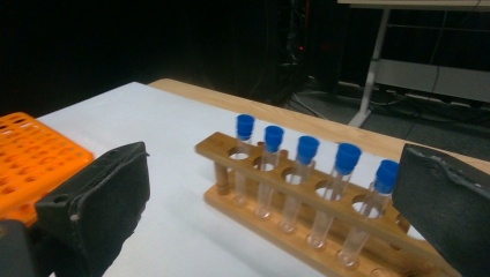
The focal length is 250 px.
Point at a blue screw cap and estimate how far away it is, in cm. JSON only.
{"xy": [386, 173], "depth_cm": 16.1}
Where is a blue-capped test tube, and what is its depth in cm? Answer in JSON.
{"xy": [309, 143], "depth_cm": 19.2}
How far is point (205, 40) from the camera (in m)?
1.669
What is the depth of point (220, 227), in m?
0.274
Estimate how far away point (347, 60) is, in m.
1.999
